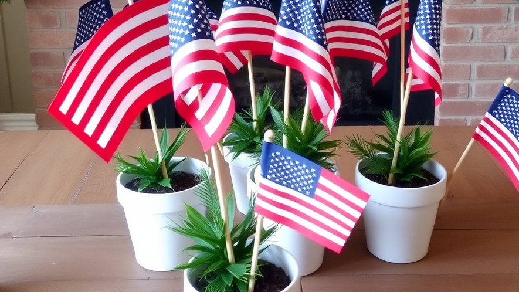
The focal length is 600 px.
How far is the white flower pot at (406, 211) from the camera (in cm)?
85.9
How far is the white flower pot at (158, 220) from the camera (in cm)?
83.7
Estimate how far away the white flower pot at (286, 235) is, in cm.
83.3
